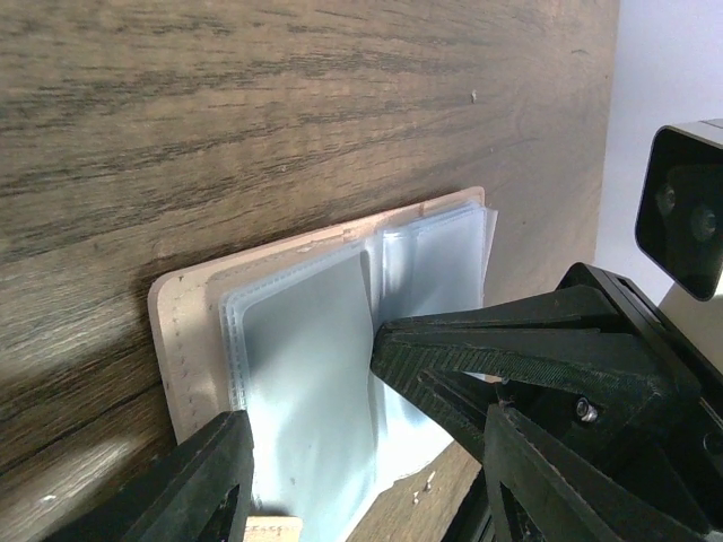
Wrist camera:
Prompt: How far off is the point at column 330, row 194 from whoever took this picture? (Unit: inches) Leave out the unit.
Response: 4.9

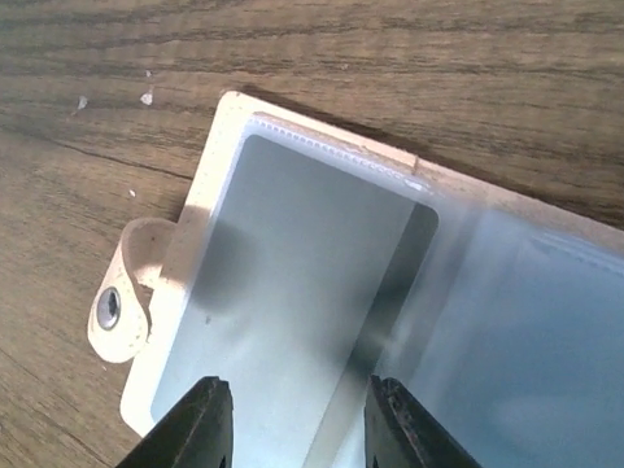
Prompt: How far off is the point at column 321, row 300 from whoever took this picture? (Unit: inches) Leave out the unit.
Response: 4.6

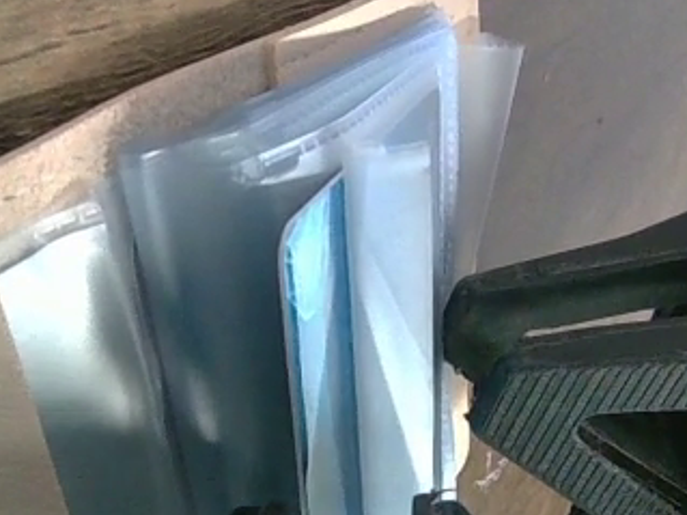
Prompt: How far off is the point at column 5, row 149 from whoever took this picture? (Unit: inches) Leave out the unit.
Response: 2.8

